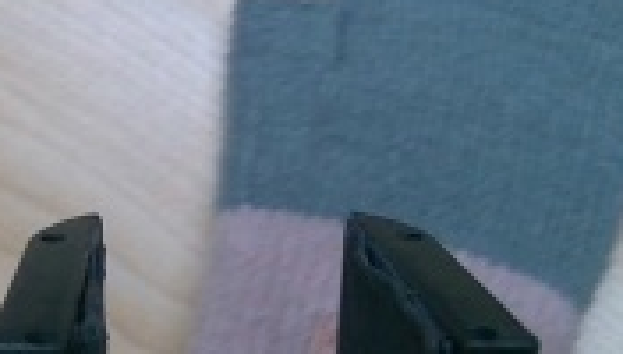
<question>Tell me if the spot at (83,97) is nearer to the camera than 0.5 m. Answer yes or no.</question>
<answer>yes</answer>
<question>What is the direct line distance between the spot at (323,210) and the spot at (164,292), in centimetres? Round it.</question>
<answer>4 cm</answer>
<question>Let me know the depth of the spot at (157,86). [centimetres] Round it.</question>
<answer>21 cm</answer>
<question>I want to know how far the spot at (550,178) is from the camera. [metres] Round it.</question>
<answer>0.20 m</answer>
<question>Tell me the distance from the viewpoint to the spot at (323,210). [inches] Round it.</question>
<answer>7 in</answer>
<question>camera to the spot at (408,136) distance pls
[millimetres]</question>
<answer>201 mm</answer>
